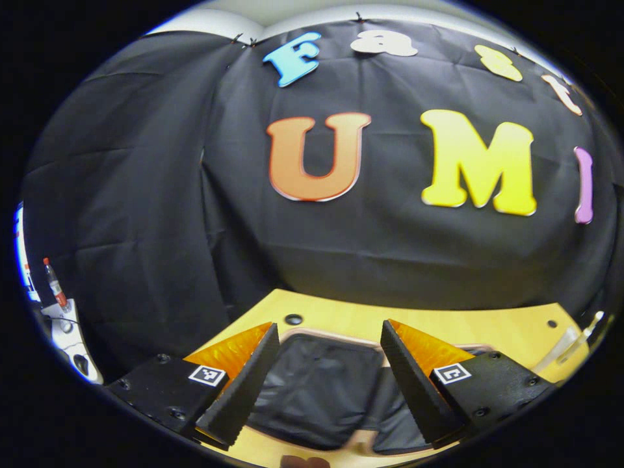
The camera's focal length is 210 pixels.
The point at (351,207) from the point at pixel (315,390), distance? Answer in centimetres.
45.4
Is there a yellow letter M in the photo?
Yes, there is a yellow letter M.
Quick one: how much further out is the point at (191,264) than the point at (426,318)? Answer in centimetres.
11.1
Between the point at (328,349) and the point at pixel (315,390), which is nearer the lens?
point at pixel (315,390)
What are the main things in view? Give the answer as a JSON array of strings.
["black cloth backdrop", "colourful letters", "wooden table", "gripper fingers", "bottle with a red cap"]
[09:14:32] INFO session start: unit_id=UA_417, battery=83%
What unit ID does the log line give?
UA_417
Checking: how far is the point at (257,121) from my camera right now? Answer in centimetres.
53.9
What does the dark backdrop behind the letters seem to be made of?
It seems to be made of fabric.
